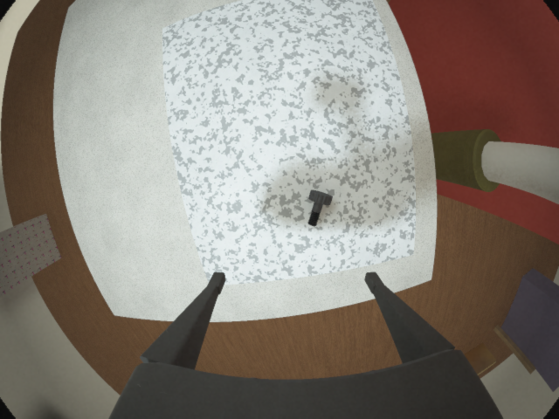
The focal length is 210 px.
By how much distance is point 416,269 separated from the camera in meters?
0.244

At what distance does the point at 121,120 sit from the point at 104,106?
0.052m

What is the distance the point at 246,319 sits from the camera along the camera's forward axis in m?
0.276

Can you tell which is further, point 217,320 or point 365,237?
point 217,320

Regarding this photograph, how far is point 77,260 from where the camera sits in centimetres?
127.9

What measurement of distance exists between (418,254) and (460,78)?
535mm

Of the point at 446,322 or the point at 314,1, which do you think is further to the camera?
the point at 446,322

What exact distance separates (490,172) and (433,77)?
1.721 feet

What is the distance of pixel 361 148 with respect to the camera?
0.687 feet

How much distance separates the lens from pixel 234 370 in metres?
1.453

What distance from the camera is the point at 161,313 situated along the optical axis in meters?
0.288

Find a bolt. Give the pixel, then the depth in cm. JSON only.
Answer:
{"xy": [318, 204], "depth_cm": 21.0}

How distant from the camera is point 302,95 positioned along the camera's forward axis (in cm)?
19.8

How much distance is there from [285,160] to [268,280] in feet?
0.488

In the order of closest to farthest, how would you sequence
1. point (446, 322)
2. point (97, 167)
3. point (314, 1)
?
point (314, 1) < point (97, 167) < point (446, 322)

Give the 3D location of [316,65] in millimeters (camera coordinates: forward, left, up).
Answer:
(188, -40, 156)

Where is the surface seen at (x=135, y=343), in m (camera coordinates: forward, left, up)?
(1.494, 1.489, -1.390)

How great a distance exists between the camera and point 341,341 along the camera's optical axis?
1292 mm
